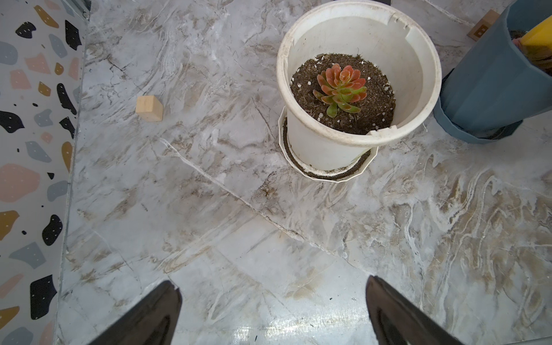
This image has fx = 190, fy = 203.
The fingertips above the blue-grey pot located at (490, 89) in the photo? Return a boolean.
False

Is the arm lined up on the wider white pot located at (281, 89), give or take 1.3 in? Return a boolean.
False

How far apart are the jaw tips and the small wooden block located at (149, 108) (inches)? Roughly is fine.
14

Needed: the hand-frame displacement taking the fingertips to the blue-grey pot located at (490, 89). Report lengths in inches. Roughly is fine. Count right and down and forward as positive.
[11, -3, 8]

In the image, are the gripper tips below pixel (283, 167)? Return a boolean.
True

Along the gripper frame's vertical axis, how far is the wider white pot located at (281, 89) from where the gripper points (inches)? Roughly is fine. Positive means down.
-3

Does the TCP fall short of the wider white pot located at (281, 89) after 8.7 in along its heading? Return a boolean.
False

